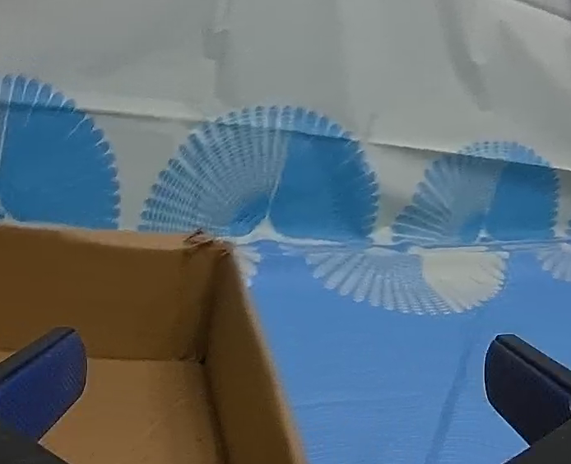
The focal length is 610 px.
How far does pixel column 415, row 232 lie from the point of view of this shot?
Approx. 29.9 in.
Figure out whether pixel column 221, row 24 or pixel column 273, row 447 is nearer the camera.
Pixel column 273, row 447.
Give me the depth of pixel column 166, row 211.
Approx. 26.1 in.
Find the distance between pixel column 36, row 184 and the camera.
Approx. 24.0 in.
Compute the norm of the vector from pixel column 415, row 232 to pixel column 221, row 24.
Approx. 13.7 in.
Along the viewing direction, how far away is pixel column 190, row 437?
Approx. 14.8 in.
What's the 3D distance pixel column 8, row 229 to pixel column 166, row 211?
Approx. 11.4 in.
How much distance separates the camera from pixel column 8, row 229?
Approx. 14.9 in.
